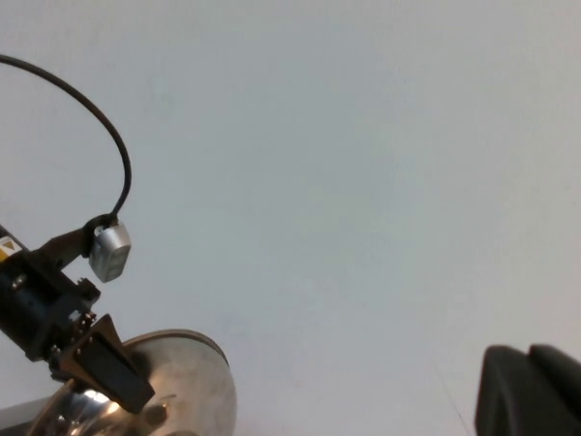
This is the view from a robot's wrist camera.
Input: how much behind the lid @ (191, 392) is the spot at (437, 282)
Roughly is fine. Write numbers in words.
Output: Fifteen centimetres.
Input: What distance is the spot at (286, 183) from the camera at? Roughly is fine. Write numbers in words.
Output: Sixty-seven centimetres.
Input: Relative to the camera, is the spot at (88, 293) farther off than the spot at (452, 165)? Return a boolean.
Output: False
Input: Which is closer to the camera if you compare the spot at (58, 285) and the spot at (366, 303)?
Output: The spot at (58, 285).
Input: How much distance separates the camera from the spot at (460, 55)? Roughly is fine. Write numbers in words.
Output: Fifty-seven centimetres.
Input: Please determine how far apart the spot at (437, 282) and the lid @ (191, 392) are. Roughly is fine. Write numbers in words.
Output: Twenty-eight centimetres.
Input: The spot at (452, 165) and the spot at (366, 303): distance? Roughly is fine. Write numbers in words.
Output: Eighteen centimetres.
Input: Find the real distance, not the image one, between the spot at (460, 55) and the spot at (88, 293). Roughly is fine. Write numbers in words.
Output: Forty centimetres.
